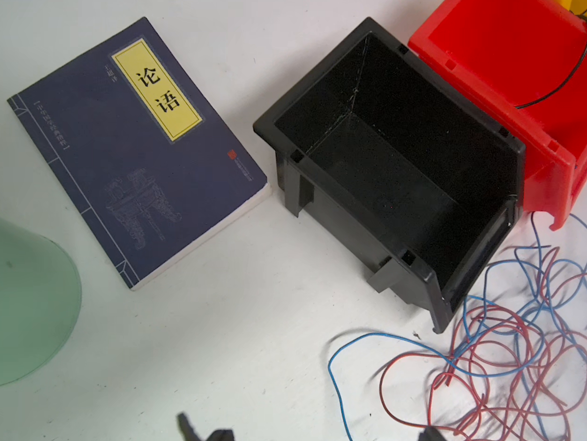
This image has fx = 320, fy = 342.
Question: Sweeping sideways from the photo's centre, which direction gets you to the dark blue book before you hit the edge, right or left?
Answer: left

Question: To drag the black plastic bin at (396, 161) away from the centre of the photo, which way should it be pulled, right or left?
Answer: right

